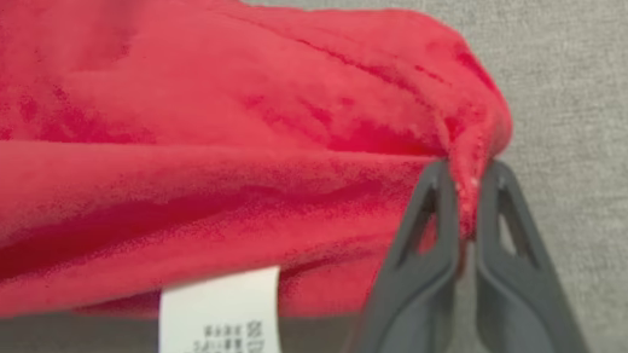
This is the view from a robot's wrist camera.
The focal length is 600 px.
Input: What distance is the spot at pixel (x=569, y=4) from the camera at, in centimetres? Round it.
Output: about 18 cm
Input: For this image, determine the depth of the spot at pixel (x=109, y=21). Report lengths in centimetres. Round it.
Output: about 19 cm
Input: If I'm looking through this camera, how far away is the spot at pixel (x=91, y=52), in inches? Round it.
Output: about 7 in
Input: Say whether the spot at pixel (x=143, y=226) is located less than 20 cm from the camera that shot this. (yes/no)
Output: yes
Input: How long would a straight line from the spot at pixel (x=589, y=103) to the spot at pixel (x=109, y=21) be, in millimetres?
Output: about 140 mm
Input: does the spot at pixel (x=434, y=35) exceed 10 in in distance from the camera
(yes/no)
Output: no
